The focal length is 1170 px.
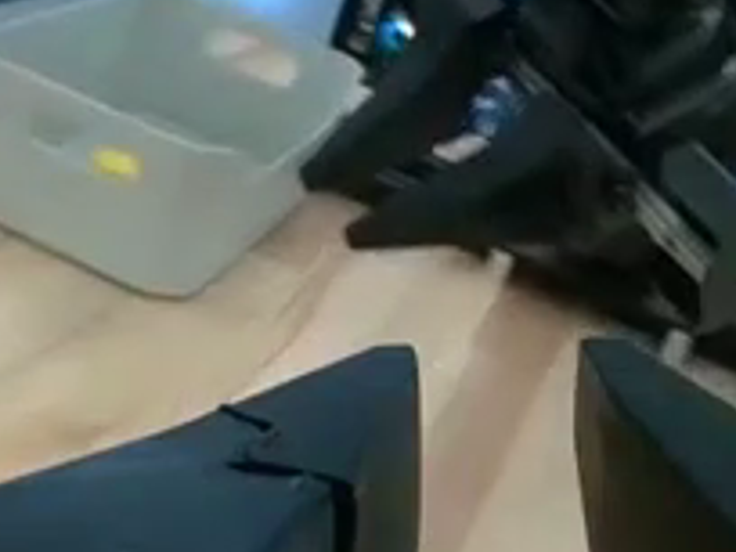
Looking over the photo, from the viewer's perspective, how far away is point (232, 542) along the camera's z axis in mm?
54

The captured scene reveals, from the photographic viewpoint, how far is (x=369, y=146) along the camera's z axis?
0.373 metres

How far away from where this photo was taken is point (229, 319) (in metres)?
0.538

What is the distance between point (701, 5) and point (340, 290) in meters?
0.286

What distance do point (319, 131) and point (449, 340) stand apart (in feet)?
0.424

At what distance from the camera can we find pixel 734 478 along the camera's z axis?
3.01 inches

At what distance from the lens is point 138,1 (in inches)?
25.83

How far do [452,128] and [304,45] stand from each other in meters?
0.308

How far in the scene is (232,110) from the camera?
0.676m

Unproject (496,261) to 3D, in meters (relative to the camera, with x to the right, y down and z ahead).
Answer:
(0.074, -0.009, 0.677)

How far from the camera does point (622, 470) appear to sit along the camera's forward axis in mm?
88

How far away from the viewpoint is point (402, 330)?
57.9 cm

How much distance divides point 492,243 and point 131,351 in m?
0.184

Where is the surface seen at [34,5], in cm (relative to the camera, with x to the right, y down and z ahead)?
(-91.3, -74.3, 316.8)

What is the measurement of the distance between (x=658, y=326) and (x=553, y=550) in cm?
22.9

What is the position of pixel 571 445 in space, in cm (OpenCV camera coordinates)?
(9.3, 7.6, 53.6)

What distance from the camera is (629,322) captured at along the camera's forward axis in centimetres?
66.0

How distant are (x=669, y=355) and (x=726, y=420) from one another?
563 mm
